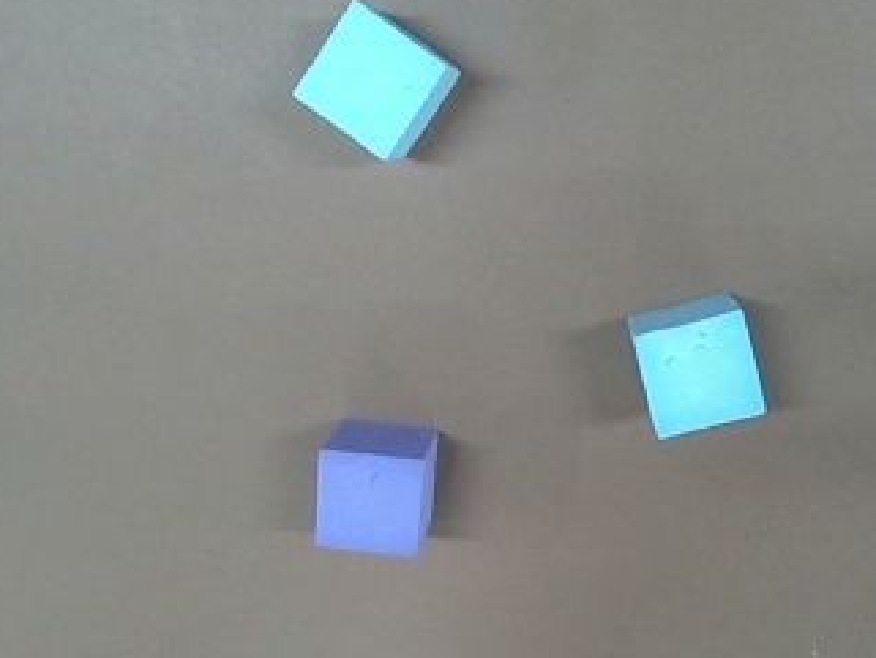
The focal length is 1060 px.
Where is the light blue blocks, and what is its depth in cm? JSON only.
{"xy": [699, 364], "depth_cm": 57.0}
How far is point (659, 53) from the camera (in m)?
0.593
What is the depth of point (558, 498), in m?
0.656
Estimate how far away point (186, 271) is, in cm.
63.9
